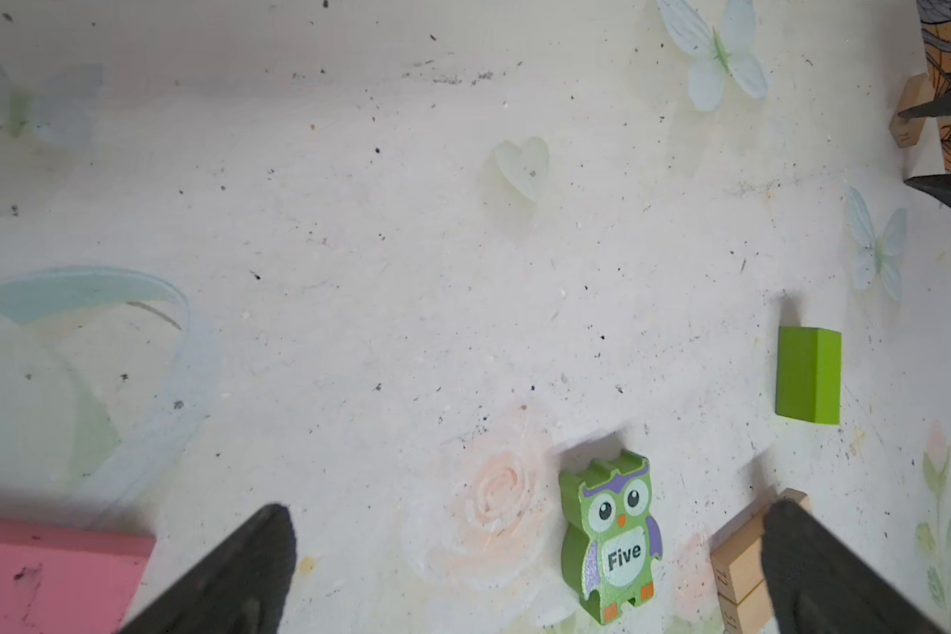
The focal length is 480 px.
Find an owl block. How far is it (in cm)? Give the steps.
Pixel: (613, 544)
Endpoints: (563, 545), (658, 530)
Size in pixels = √((658 − 563)² + (545 − 530)²) = 96 px
Physical size ≈ 5.4 cm
Distance from the camera = focal length × physical size ÷ size in pixels = 480 × 5.4 ÷ 96 = 27.0 cm
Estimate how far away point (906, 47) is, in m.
0.491
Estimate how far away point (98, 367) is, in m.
0.170
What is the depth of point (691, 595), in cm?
29.8
